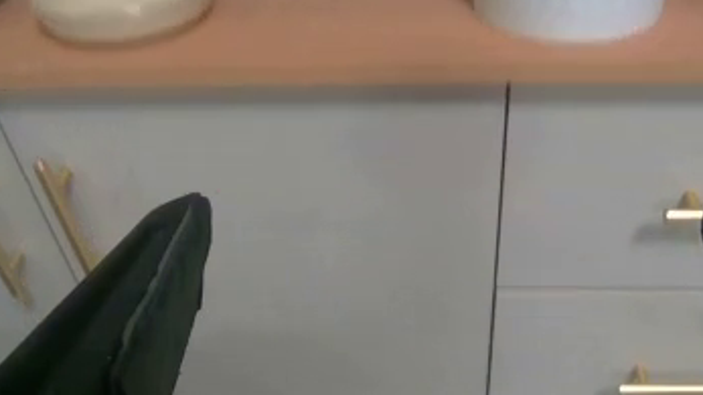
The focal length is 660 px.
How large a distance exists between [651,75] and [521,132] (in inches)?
3.70

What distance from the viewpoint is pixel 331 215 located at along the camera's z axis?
0.530 metres

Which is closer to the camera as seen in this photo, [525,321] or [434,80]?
[434,80]

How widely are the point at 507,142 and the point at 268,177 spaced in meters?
0.181

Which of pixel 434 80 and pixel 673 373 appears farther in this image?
pixel 673 373

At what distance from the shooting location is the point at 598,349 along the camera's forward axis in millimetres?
602

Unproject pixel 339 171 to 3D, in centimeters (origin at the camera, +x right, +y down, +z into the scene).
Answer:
(-0.8, -1.9, 50.1)

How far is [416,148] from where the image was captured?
482 millimetres

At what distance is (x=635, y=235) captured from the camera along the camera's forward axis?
514 mm

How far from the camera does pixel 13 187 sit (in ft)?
1.817

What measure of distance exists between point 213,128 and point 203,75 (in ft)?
0.186

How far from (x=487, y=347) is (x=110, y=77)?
0.394 m

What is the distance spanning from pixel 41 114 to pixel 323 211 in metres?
0.214

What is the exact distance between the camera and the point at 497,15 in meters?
0.449

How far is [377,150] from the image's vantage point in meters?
0.487

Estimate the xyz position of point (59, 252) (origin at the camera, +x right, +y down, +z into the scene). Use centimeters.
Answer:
(-25.3, 4.9, 60.2)

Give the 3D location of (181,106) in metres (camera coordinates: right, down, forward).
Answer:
(-0.118, -0.063, 0.481)

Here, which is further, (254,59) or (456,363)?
(456,363)

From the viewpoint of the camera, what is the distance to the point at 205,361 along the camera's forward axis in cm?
67.7

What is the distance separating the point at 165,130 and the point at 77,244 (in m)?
0.145

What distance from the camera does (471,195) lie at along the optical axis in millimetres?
504
